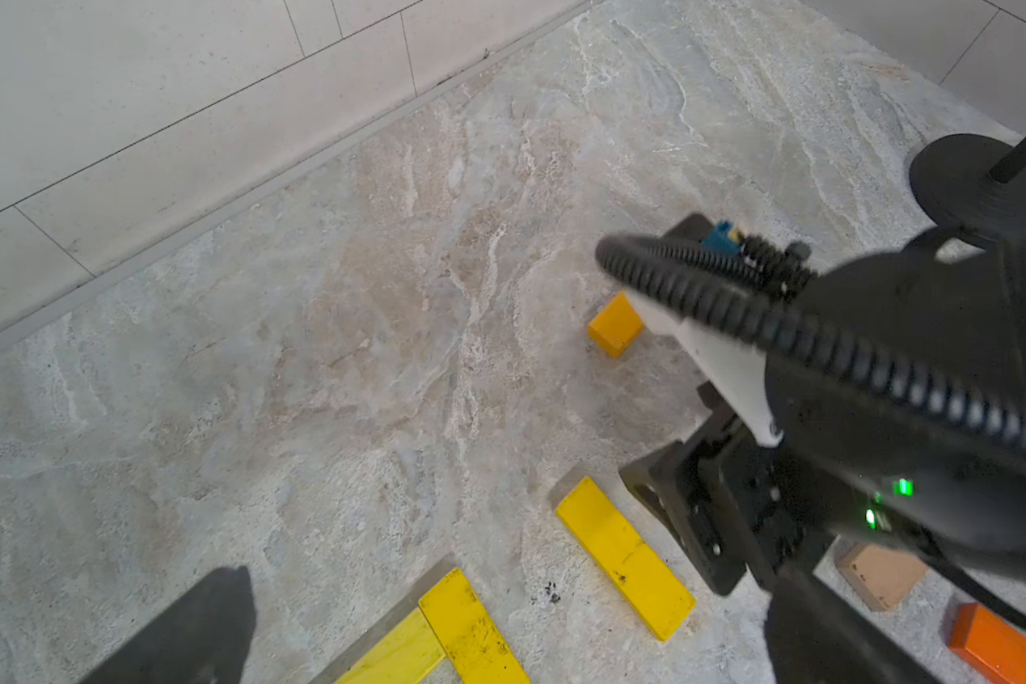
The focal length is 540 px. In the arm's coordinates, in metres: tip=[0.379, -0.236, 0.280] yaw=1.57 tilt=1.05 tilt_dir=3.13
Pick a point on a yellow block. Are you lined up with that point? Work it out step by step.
Yellow block: at (605, 532)
Where the gripper would land if lowered vertically: (508, 633)
Offset right in the image ~ 0.060 m
Offset up in the image ~ 0.049 m
Image right, in the arm's axes = (cos(yaw), sin(yaw)) = (cos(1.57), sin(1.57)) = (0.001, 1.000)
Image up, in the arm's axes = (-sin(yaw), cos(yaw)) = (-1.000, 0.001)
Move = offset right * image right + offset up * image up = 0.060 * (0.001, 1.000) + 0.049 * (-1.000, 0.001) = (-0.049, 0.060) m
Target = tip + move = (0.379, -0.236) + (-0.049, 0.060) = (0.330, -0.176) m
Distance to move = sqrt((-0.049)**2 + 0.060**2) = 0.077 m
Lined up (within 0.02 m)? 0.077 >= 0.02, so no
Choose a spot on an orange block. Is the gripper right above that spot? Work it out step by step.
Orange block: at (993, 647)
Where the gripper would land if lowered vertically: (508, 633)
Offset right in the image ~ 0.281 m
Offset up in the image ~ -0.009 m
Image right, in the arm's axes = (cos(yaw), sin(yaw)) = (cos(1.57), sin(1.57)) = (0.001, 1.000)
Image up, in the arm's axes = (-sin(yaw), cos(yaw)) = (-1.000, 0.001)
Move = offset right * image right + offset up * image up = 0.281 * (0.001, 1.000) + (-0.009) * (-1.000, 0.001) = (0.009, 0.281) m
Target = tip + move = (0.379, -0.236) + (0.009, 0.281) = (0.388, 0.045) m
Distance to move = sqrt(0.009**2 + 0.281**2) = 0.281 m
Lined up (within 0.02 m)? 0.281 >= 0.02, so no
